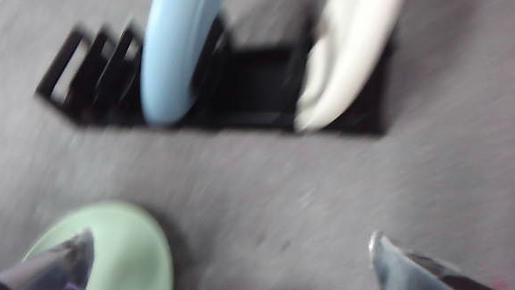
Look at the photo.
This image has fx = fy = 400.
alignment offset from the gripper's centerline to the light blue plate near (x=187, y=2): Left: 3.8 cm / up: 7.6 cm.
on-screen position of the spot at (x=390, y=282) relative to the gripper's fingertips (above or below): Below.
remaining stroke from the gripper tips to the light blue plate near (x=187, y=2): 23.6 cm.
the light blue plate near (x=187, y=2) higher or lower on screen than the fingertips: Higher.
